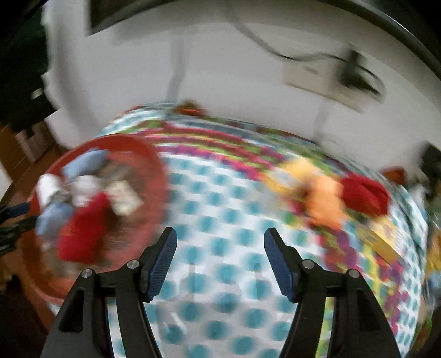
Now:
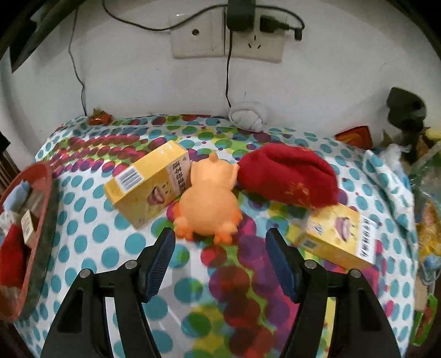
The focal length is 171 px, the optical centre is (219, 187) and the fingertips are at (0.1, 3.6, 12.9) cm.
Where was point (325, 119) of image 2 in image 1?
[378, 159]
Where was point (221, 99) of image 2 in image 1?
[312, 127]
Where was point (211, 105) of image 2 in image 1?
[302, 129]
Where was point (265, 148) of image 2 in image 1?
[358, 178]
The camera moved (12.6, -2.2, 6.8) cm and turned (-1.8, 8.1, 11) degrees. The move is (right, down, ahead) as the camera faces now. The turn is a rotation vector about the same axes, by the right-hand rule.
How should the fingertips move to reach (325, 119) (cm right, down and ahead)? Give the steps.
Match in image 1: (378, 159)
Lens distortion: too large to triangulate
Depth ≈ 24.1 cm
Right of the camera ≈ 18.7 cm
Down from the camera ≈ -12.0 cm
From the fingertips = (right, down, depth) - fingertips = (18.7, -12.0, 24.1) - (0.1, 3.6, 12.9) = (18.6, -15.6, 11.2) cm
Between the fingers? no
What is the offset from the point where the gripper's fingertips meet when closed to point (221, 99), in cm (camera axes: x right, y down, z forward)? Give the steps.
Match in image 1: (312, 127)
Lens distortion: too large to triangulate
Depth ≈ 26.3 cm
Right of the camera ≈ 0.3 cm
Down from the camera ≈ -15.0 cm
From the fingertips = (right, down, depth) - fingertips = (0.3, -15.0, 26.3) - (0.1, 3.6, 12.9) = (0.2, -18.6, 13.4) cm
Between the fingers? no
